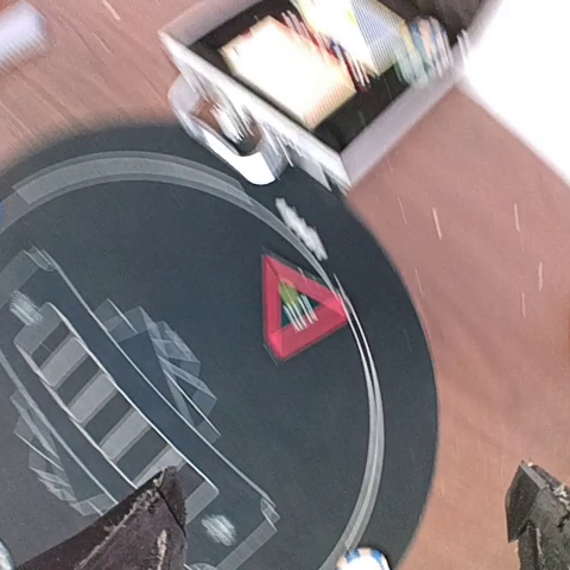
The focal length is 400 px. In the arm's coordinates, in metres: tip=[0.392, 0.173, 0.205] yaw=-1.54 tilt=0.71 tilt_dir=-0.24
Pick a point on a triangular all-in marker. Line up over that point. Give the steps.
Triangular all-in marker: at (286, 339)
Going straight down, the gripper lands at: (292, 429)
Error right in the image ~ -0.003 m
Error up in the image ~ 0.066 m
Image right, in the arm's axes = (cos(yaw), sin(yaw)) = (cos(-1.54), sin(-1.54)) = (0.031, -1.000)
Image up, in the arm's axes = (-sin(yaw), cos(yaw)) = (1.000, 0.031)
Move = error right * image right + error up * image up = -0.003 * (0.031, -1.000) + 0.066 * (1.000, 0.031) = (0.066, 0.005) m
Goal = tip + move = (0.392, 0.173) + (0.066, 0.005) = (0.458, 0.178) m
Distance to move = sqrt(0.066**2 + 0.005**2) = 0.066 m
Already lined up (within 0.02 m)? 0.066 >= 0.02, so no
